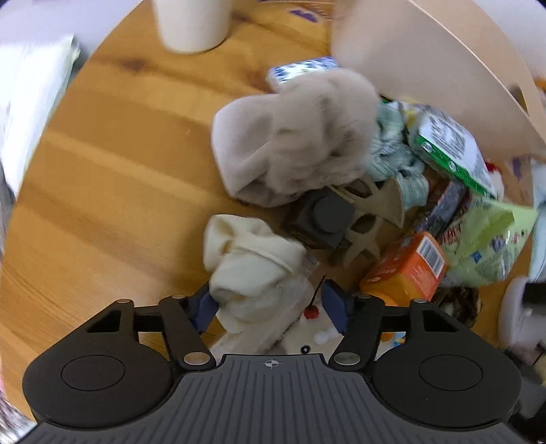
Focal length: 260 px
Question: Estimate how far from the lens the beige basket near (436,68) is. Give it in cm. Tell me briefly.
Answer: In camera coordinates, the beige basket near (436,68) has a depth of 12.6 centimetres.

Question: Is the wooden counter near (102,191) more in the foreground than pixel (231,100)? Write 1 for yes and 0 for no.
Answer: 1

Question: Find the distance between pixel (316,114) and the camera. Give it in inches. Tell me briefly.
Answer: From the viewpoint of this photo, pixel (316,114) is 3.9 inches away.

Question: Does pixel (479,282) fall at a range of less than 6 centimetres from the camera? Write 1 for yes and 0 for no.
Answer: 0

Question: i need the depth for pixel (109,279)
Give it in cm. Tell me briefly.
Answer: Seen from the camera, pixel (109,279) lies at a depth of 15.7 centimetres.

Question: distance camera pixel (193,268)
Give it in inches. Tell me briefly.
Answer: The estimated depth of pixel (193,268) from the camera is 6.8 inches.

